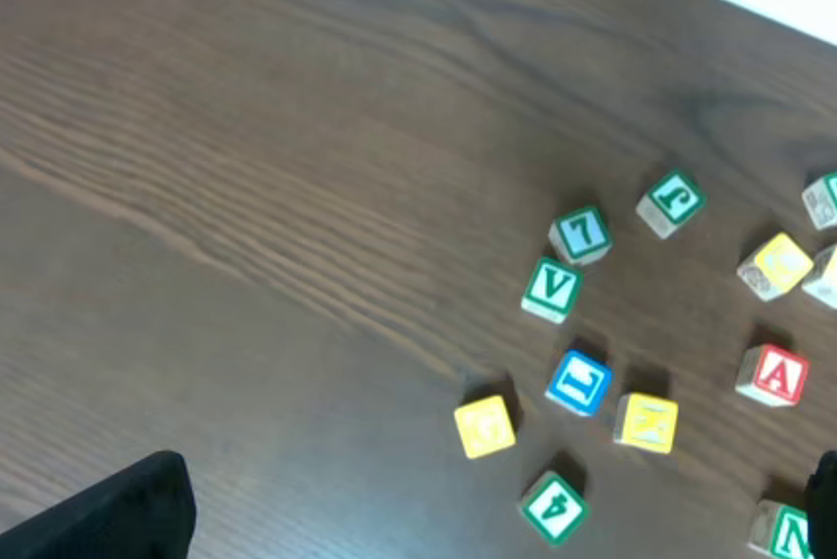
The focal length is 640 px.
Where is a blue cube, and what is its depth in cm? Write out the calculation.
Position in the image: (583, 377)
Endpoints: (567, 408), (592, 359)
Size in the image = √((592 - 567)² + (408 - 359)²) = 55 px
Actual size ≈ 3.3 cm
Distance = focal length × actual size / size in the image = 640 × 3.3 / 55 = 38.4 cm
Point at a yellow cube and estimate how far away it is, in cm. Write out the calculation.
Position in the image: (483, 420)
Endpoints: (476, 401), (493, 451)
Size in the image = √((493 - 476)² + (451 - 401)²) = 53 px
Actual size ≈ 3.1 cm
Distance = focal length × actual size / size in the image = 640 × 3.1 / 53 = 37.4 cm
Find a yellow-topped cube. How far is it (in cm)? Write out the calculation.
Position in the image: (775, 269)
Endpoints: (753, 287), (798, 247)
Size in the image = √((798 - 753)² + (287 - 247)²) = 60 px
Actual size ≈ 3.8 cm
Distance = focal length × actual size / size in the image = 640 × 3.8 / 60 = 40.5 cm
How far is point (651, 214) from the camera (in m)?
0.432
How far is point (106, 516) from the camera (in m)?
0.075
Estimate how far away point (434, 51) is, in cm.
47.8
